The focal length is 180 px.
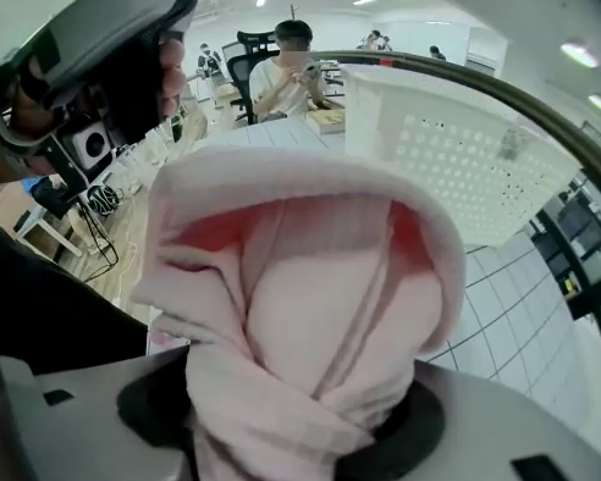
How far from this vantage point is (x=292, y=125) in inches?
23.64

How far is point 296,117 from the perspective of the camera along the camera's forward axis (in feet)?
2.12

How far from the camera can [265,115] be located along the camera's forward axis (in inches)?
39.04

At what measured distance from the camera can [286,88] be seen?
90.3 cm

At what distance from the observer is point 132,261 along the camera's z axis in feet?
4.01

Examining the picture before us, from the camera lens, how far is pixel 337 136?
0.53 m
